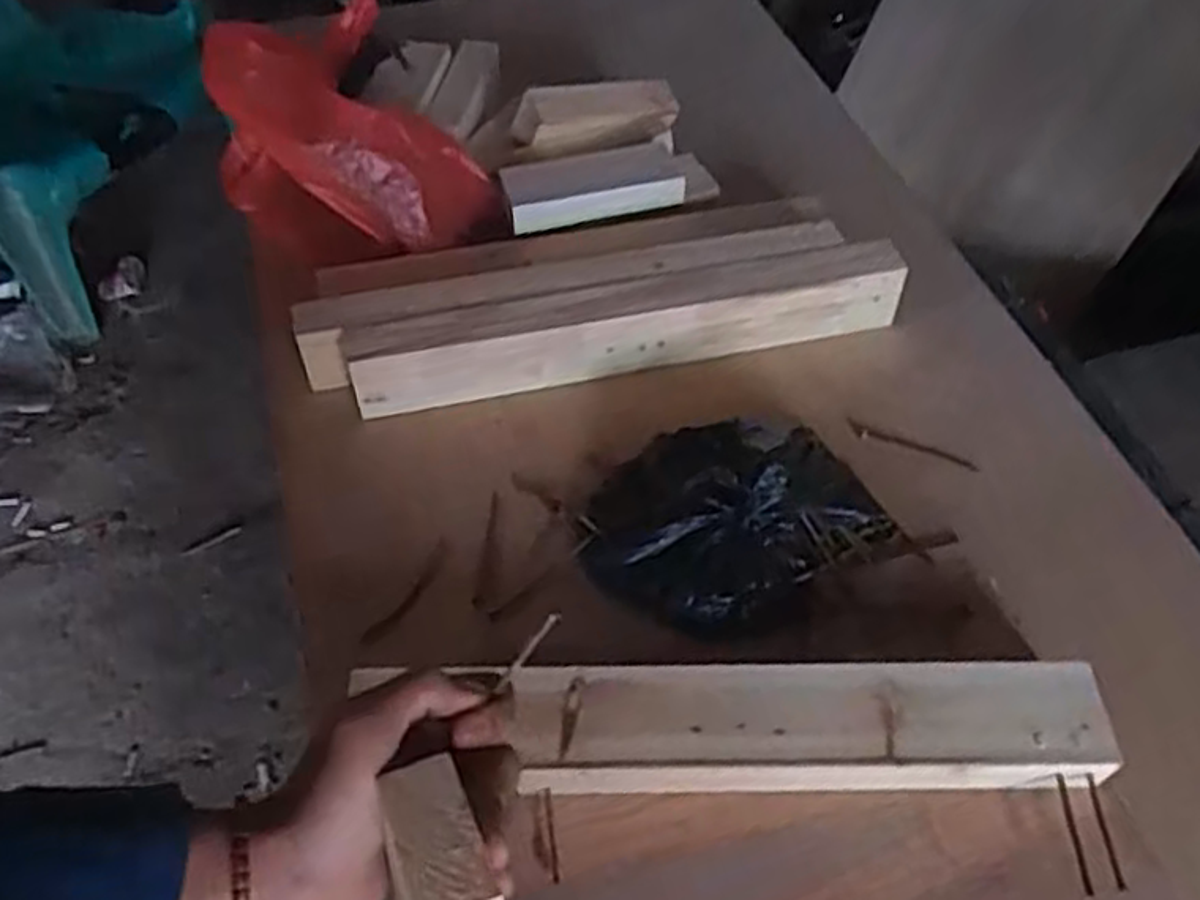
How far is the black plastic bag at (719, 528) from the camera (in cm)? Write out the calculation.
Edges: (609, 594), (813, 430)
Real size ≈ 17.4 cm
Size in the image = √((813 - 609)² + (594 - 430)²) = 262 px
Focal length ≈ 1020 px
Depth = focal length × real size / size in the image = 1020 × 17.4 / 262 = 67.7 cm
